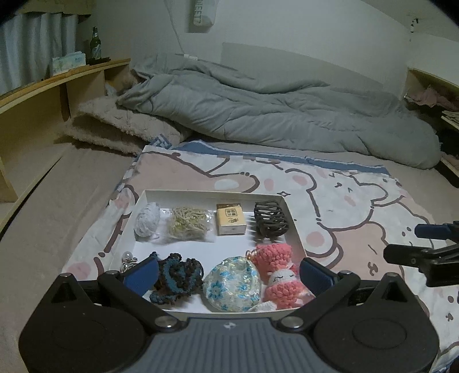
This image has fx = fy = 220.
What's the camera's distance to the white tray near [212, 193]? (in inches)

18.3 inches.

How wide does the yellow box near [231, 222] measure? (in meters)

0.057 meters.

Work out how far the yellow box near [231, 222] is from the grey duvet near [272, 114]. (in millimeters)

597 millimeters.

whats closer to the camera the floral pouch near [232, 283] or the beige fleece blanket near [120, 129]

The floral pouch.

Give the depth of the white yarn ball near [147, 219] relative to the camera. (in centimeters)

38.3 centimeters.

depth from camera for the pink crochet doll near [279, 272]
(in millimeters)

313 millimeters.

